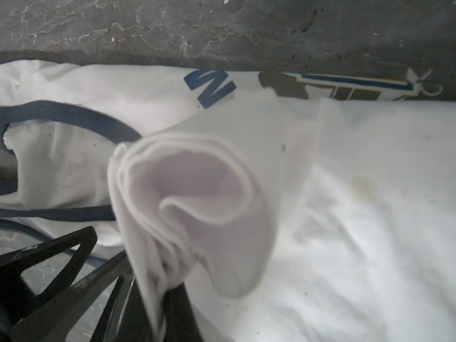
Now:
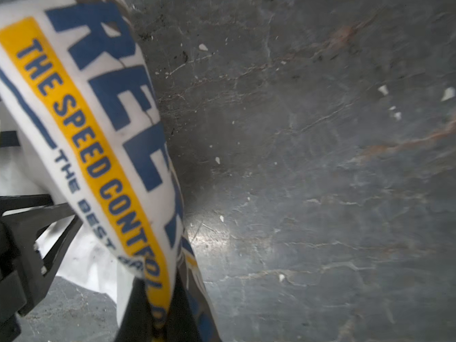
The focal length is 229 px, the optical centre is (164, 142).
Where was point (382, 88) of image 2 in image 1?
out of view
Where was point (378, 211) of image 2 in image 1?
out of view
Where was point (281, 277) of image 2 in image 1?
out of view
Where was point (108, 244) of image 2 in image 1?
moved
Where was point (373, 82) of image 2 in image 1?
out of view
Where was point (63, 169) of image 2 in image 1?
moved
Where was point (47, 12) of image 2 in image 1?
moved
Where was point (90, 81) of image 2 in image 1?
moved
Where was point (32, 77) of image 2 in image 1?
moved
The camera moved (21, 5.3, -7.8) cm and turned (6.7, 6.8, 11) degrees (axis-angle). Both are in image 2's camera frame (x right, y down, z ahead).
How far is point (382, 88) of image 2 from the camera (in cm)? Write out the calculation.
Match in image 1: out of view, so can't triangulate
Depth ≈ 19.6 cm
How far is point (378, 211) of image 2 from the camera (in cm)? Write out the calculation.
Match in image 1: out of view, so can't triangulate
Depth ≈ 20.5 cm
